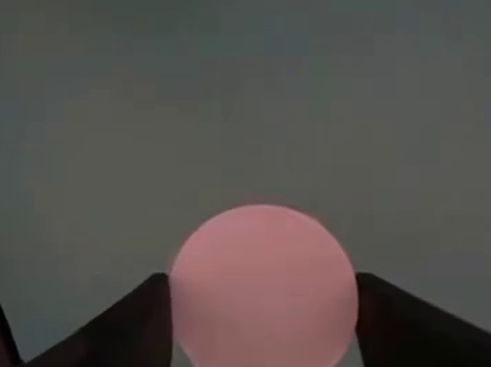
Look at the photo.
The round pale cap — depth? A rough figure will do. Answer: 10 centimetres
